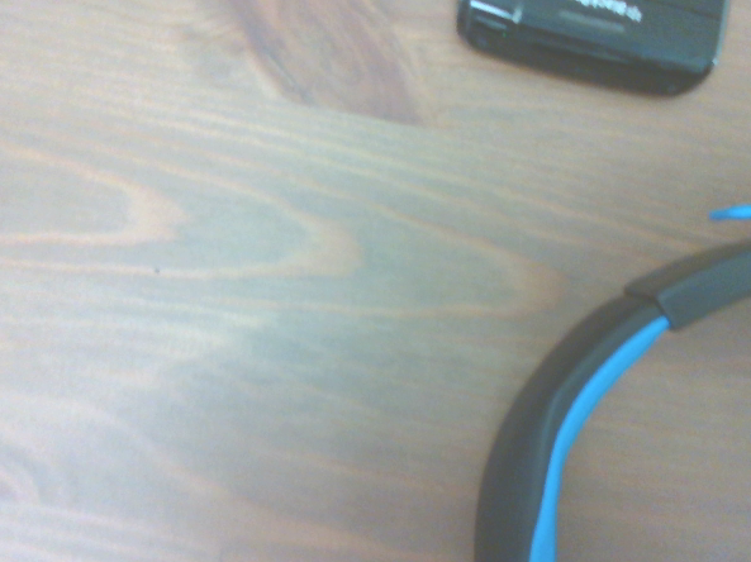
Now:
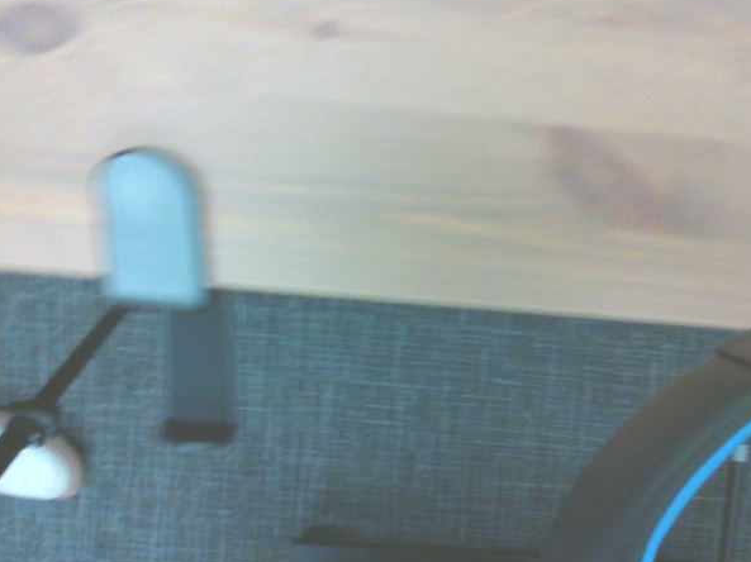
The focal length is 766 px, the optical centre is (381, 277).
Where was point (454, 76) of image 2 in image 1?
out of view
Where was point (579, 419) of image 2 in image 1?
out of view
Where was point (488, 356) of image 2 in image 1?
out of view
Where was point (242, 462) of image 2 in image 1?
out of view
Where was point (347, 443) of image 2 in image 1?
out of view
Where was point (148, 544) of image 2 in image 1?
out of view
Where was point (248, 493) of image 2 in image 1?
out of view
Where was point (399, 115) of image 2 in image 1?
out of view
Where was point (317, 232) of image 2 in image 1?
out of view
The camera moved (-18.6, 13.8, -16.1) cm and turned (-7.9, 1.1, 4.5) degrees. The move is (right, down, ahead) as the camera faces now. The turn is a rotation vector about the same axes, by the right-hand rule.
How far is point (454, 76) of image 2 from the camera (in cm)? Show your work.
Same point in image 1: out of view, so can't triangulate
Depth by eye: about 34.4 cm
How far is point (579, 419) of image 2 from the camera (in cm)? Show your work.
Same point in image 1: out of view, so can't triangulate
Depth by eye: about 116.5 cm
